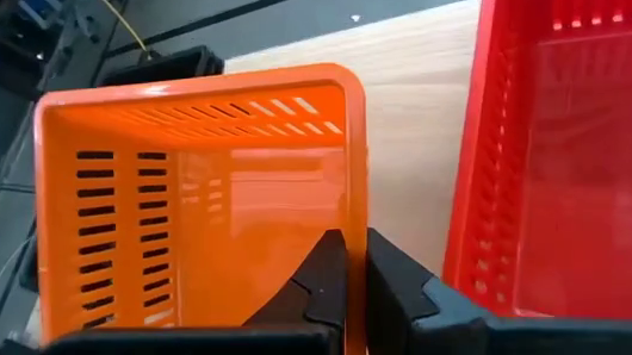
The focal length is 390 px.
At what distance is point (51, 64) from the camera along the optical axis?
2.69 meters

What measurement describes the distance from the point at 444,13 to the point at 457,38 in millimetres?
24

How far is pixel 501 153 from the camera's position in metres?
0.14

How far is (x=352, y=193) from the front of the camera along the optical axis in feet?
0.29

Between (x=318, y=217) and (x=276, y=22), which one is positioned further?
(x=276, y=22)

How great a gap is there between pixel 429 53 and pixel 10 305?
2.80 meters

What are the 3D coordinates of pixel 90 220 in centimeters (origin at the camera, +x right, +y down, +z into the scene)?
(-8.2, 1.6, 13.8)

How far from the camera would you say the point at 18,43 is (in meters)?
2.49

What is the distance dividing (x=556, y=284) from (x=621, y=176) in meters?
0.05

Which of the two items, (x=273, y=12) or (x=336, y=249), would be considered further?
(x=273, y=12)

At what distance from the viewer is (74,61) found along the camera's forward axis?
2838 mm

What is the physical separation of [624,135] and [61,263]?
0.704ft

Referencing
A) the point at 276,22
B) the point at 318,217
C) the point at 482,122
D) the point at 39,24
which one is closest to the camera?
the point at 482,122

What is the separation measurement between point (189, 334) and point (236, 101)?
8.2 centimetres

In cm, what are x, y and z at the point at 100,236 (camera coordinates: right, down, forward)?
(-8.0, 2.2, 14.2)

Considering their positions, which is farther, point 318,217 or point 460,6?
point 460,6

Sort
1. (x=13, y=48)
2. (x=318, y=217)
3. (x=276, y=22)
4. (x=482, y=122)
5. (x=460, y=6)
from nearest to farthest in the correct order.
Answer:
(x=482, y=122)
(x=318, y=217)
(x=460, y=6)
(x=276, y=22)
(x=13, y=48)

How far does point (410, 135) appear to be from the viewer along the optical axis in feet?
0.72

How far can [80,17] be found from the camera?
2.84 metres

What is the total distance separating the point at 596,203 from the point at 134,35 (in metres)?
2.93

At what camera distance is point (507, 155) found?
146mm

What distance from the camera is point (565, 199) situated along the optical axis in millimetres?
154

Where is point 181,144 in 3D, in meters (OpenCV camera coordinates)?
(-0.057, -0.014, 0.165)
